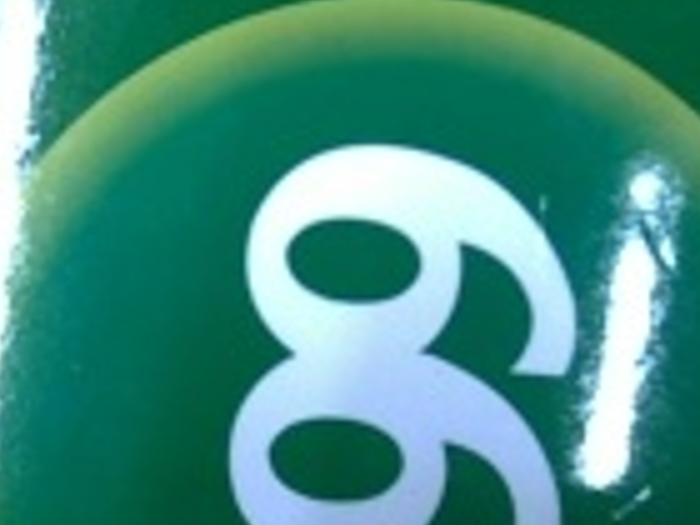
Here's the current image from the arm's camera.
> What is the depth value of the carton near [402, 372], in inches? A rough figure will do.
Close to 3 in.
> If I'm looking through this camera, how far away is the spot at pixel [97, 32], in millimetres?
Approximately 69 mm.
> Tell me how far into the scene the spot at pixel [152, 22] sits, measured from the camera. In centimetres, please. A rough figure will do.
I'd say 7 cm.
